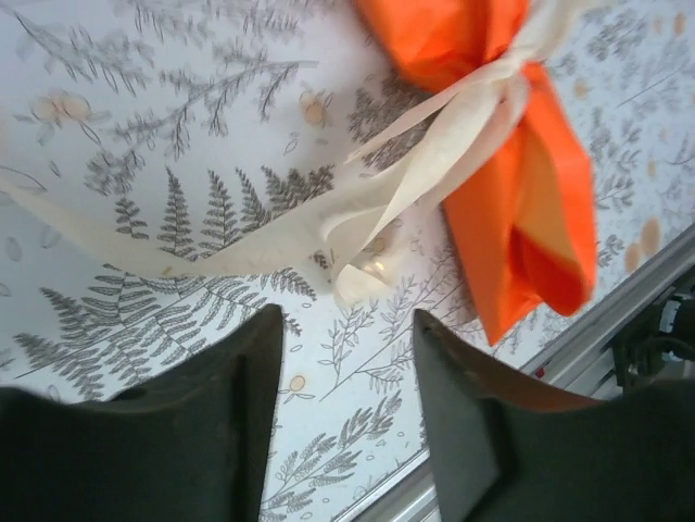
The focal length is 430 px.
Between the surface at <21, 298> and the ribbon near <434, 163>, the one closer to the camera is the surface at <21, 298>.
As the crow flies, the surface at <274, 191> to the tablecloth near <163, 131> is 2 inches.
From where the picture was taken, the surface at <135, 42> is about 7 inches away.
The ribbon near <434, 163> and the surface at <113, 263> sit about 6 inches from each other.
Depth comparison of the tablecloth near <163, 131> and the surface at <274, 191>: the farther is the surface at <274, 191>.
